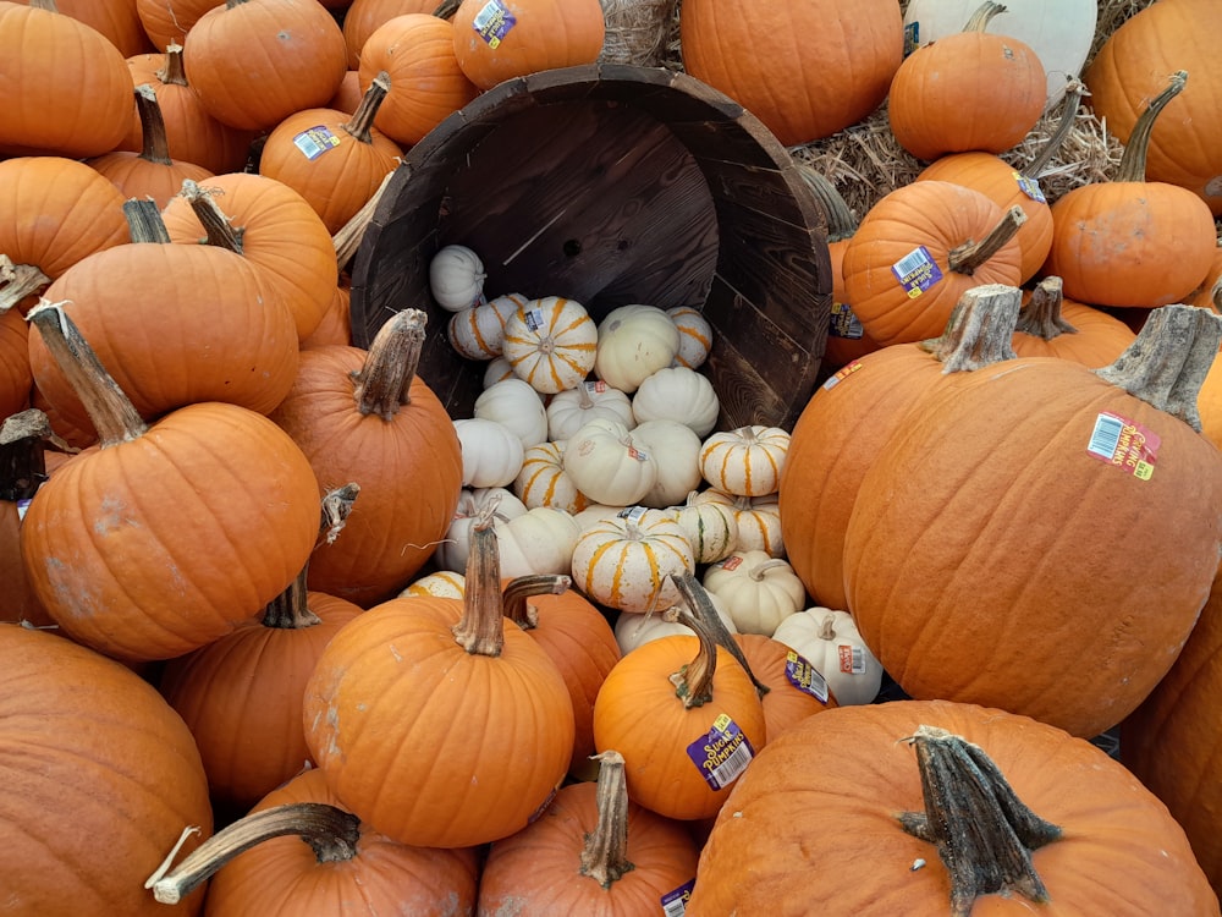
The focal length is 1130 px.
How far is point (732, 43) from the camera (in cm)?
117.2
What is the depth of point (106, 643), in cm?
64.8
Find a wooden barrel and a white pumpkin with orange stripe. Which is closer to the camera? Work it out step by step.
Wooden barrel: at (611, 225), depth ≈ 124.5 cm
White pumpkin with orange stripe: at (632, 560), depth ≈ 89.6 cm
Depths: 89.6 < 124.5
Closer: white pumpkin with orange stripe
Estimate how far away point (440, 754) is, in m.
0.620
